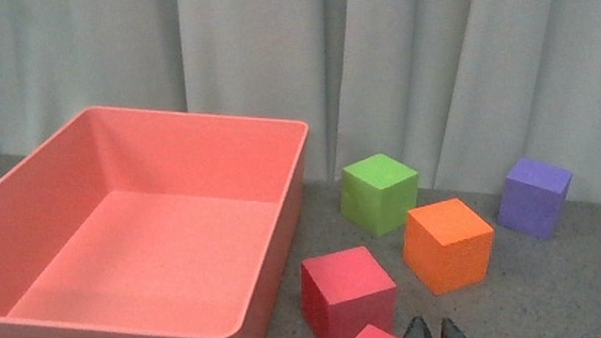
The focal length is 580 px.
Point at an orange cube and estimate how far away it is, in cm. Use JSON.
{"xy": [447, 242], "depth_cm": 52.2}
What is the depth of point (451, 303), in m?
0.543
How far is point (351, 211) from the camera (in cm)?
64.9
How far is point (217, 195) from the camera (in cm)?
67.2
